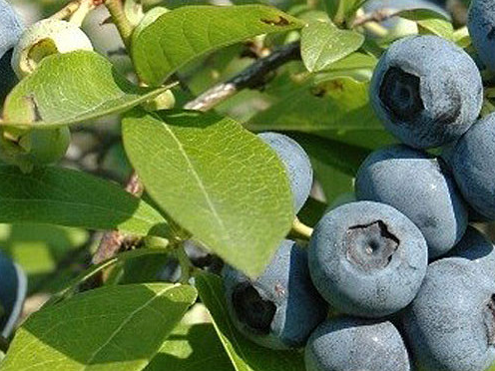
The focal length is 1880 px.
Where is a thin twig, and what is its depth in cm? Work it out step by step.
Position in the image: (207, 104)
Opposite edges: (93, 261), (294, 42)
Size in the image = √((294 − 93)² + (261 − 42)²) = 297 px
Physical size ≈ 4.2 cm
Depth = focal length × physical size / size in the image = 1880 × 4.2 / 297 = 26.6 cm
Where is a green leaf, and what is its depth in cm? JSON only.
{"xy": [35, 201], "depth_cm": 24.3}
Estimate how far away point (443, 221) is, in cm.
23.1
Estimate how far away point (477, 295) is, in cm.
22.8
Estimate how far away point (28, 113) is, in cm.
22.0
